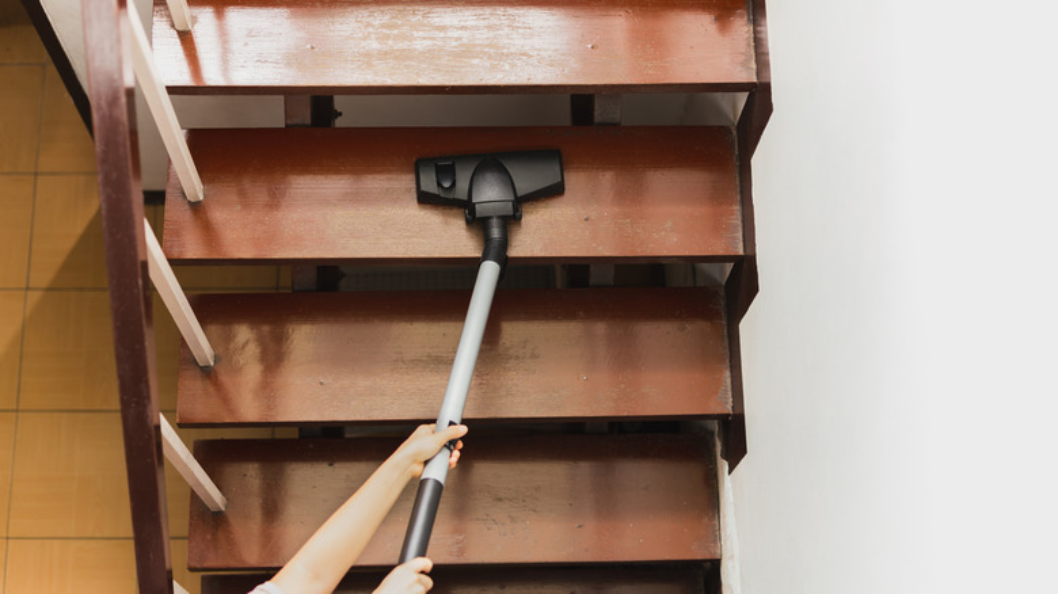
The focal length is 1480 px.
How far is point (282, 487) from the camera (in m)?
2.785
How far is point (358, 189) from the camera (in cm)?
266.2
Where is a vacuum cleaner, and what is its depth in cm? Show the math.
Pixel: (494, 212)
Edge pixels: (413, 558), (498, 155)
Size in the image = sqrt((498 - 413)^2 + (558 - 155)^2) = 412 px
Actual size: about 72.3 cm
Depth = focal length * actual size / size in the image = 1480 * 72.3 / 412 = 259.7 cm
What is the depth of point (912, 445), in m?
2.008
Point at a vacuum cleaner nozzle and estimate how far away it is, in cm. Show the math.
Pixel: (490, 181)
Edge pixels: (415, 185), (563, 176)
Size in the image = sqrt((563 - 415)^2 + (185 - 176)^2) = 148 px
Actual size: about 26.2 cm
Depth = focal length * actual size / size in the image = 1480 * 26.2 / 148 = 262.0 cm
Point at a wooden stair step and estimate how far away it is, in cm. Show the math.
Pixel: (391, 224)
Edge pixels: (167, 200), (737, 195)
Size in the image = sqrt((737 - 167)^2 + (200 - 195)^2) = 570 px
Actual size: about 102.1 cm
Depth = focal length * actual size / size in the image = 1480 * 102.1 / 570 = 265.1 cm
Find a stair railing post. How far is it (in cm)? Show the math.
Pixel: (177, 300)
Edge pixels: (144, 219), (209, 366)
Size in the image = sqrt((209 - 144)^2 + (366 - 219)^2) = 161 px
Actual size: about 26.0 cm
Depth = focal length * actual size / size in the image = 1480 * 26.0 / 161 = 239.0 cm
